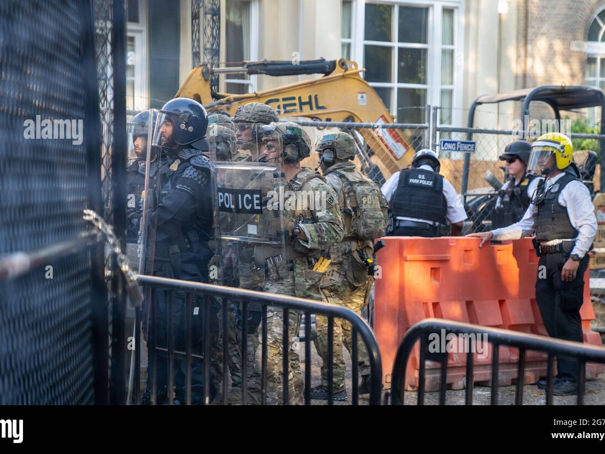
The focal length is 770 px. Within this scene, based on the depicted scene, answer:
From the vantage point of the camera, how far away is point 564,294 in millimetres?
5957

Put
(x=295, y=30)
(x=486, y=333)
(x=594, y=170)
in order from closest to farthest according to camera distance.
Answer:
(x=486, y=333) → (x=594, y=170) → (x=295, y=30)

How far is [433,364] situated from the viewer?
601cm

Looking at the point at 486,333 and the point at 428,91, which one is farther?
the point at 428,91

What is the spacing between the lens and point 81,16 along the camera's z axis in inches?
98.2

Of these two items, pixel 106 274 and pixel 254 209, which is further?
pixel 254 209

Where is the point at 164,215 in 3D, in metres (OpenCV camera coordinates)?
(-0.85, -0.07, 4.72)

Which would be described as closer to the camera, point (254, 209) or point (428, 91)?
point (254, 209)

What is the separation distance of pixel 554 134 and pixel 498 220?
2.07 meters

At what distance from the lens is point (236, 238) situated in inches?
185

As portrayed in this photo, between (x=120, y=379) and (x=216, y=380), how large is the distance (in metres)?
1.87

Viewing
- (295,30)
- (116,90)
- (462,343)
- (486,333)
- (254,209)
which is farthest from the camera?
(295,30)

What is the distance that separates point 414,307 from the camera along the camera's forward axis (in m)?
5.95

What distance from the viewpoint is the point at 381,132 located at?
10079 mm

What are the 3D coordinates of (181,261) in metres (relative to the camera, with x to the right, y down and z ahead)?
(-0.76, 0.22, 4.81)

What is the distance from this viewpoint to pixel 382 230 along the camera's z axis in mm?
5841

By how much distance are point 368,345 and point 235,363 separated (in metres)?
2.07

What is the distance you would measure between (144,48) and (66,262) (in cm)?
1276

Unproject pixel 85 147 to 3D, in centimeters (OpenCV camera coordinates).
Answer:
(-71, -26, 250)

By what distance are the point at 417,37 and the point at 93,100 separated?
14.2m

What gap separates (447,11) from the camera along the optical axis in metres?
16.2

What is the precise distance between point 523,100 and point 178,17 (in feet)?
23.7

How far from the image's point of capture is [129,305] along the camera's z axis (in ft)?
12.5
